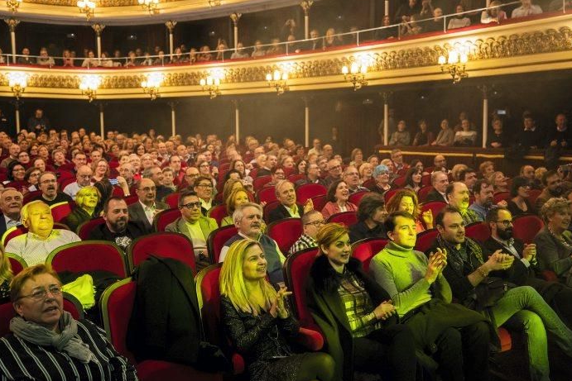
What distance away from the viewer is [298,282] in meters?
3.35

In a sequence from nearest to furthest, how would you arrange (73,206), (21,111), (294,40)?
(73,206) → (294,40) → (21,111)

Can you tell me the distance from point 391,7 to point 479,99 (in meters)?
4.55

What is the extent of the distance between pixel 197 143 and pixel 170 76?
5382 millimetres

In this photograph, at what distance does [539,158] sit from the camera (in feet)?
35.8

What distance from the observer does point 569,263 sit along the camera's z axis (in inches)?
162

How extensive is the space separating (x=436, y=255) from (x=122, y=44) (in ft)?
74.8

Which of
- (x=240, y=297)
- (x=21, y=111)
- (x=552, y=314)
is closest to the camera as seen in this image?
(x=240, y=297)

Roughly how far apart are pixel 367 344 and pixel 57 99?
2103 cm

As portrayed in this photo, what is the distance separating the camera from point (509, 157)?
11.3 meters

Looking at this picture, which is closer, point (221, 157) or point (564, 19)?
point (564, 19)

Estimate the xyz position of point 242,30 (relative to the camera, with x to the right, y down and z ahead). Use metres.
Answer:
(-1.68, -6.14, 21.52)

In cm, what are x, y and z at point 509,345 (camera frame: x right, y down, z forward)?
(141, 98, 352)

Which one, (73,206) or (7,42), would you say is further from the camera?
(7,42)

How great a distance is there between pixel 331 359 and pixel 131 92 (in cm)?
2022

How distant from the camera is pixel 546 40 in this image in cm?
1113

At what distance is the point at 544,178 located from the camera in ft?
21.9

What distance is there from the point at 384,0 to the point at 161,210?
13.5 meters

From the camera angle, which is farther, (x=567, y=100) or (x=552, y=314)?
(x=567, y=100)

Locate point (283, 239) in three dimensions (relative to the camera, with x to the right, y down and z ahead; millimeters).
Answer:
(-20, 413, 4757)

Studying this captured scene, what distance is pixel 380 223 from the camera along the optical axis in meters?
4.54

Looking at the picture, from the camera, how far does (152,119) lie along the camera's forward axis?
77.3 feet

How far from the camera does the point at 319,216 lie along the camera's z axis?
163 inches
